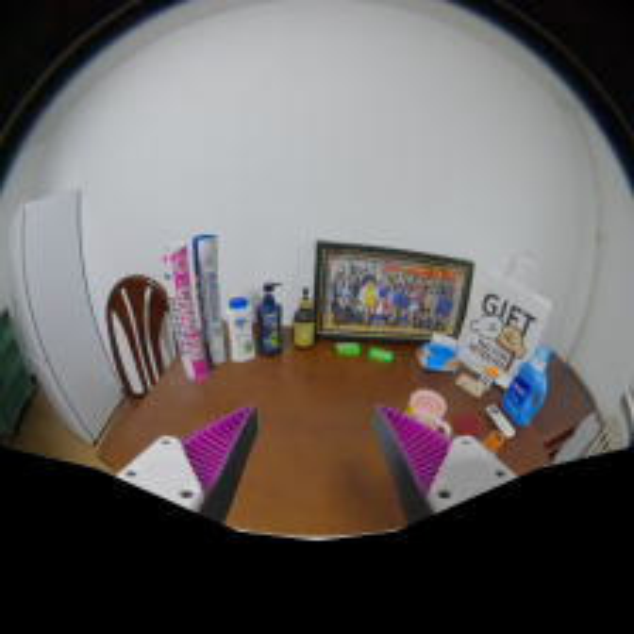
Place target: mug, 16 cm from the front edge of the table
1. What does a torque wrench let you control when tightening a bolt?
The tightening torque
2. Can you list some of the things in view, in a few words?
Bottles, tall tubes, framed photo, paper bag, mug, chair
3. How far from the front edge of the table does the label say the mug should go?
The label says the mug should go 16 cm from the front edge of the table.
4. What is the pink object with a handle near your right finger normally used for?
It is a mug, normally used for holding drinks.
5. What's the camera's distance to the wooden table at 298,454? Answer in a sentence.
It's roughly 48.7 cm from the lens.
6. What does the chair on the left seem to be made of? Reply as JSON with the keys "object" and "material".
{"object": "chair", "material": "wood"}
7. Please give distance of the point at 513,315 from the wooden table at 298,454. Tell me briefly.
About 76.8 cm.
